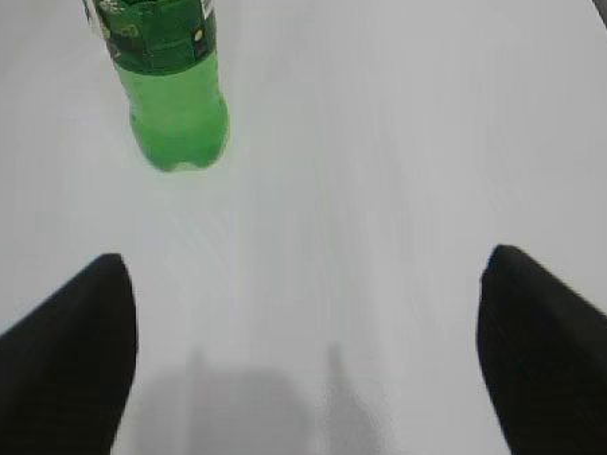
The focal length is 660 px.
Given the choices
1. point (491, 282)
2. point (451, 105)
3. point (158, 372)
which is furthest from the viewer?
point (451, 105)

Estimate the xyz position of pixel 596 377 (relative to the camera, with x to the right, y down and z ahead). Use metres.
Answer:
(0.034, 0.017, 0.079)

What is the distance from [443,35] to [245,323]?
26.6 centimetres

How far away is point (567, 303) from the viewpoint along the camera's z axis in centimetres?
9.6

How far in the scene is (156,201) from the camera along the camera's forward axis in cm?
40.9

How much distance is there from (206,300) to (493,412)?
15.9cm

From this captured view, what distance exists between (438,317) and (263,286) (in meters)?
0.097

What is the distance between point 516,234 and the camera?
38.5 centimetres

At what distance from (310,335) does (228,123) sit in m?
0.151

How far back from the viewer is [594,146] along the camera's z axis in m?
0.418

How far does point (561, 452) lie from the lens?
0.091 m

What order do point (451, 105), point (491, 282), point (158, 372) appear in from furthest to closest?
point (451, 105)
point (158, 372)
point (491, 282)

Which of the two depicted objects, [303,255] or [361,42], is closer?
[303,255]

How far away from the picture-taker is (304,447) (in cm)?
32.6

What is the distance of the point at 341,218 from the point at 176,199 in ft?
0.335

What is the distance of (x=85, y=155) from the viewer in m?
0.429

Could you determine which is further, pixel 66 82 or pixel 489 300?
pixel 66 82

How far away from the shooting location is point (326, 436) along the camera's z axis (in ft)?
1.078

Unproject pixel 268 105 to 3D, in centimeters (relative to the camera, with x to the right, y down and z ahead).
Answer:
(-2.4, -8.4, 45.1)

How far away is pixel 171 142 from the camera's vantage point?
39.0cm

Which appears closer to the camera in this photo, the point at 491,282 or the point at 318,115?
the point at 491,282

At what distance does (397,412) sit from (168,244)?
6.28 inches

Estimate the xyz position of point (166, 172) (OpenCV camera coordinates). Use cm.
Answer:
(-8.7, -3.5, 42.0)
